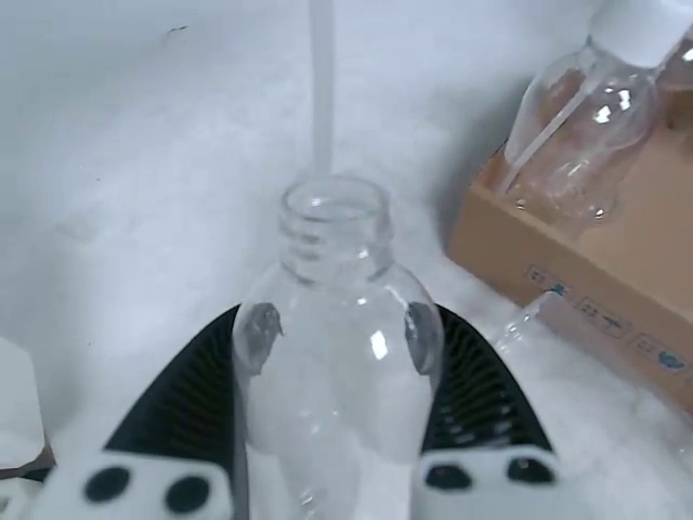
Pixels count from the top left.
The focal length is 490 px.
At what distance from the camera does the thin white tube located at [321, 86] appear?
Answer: Close to 13.8 inches.
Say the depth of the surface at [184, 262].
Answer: Its depth is about 9.9 inches.
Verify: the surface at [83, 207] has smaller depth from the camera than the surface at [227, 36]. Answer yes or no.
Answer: yes
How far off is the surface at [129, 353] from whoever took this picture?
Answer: Maybe 8.7 inches.
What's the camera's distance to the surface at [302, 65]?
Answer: The surface at [302, 65] sits about 14.3 inches away.
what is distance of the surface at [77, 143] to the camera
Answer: It's about 11.8 inches away.
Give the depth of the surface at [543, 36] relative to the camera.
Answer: About 15.2 inches from the camera.
